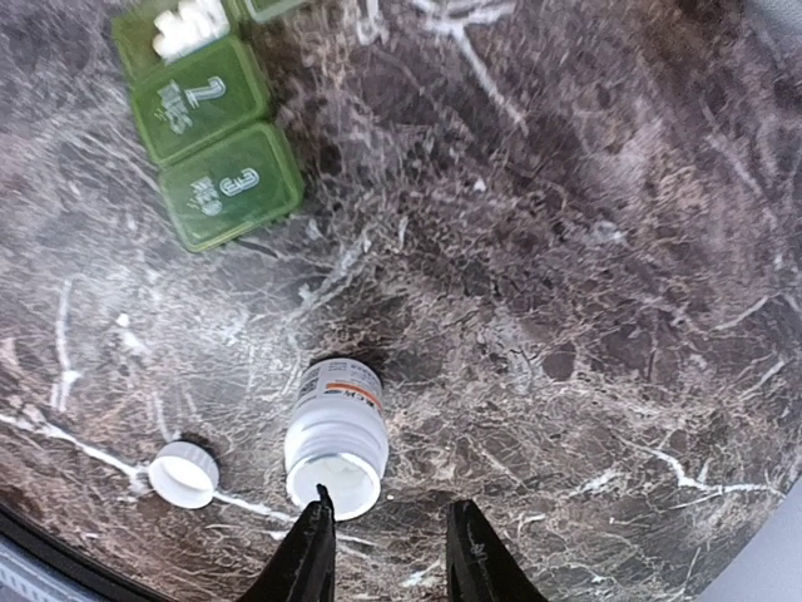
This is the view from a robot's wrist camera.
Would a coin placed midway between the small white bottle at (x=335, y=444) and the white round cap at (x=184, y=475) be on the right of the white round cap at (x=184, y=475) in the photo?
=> yes
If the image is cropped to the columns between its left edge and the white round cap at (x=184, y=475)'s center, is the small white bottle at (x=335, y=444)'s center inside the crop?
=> no
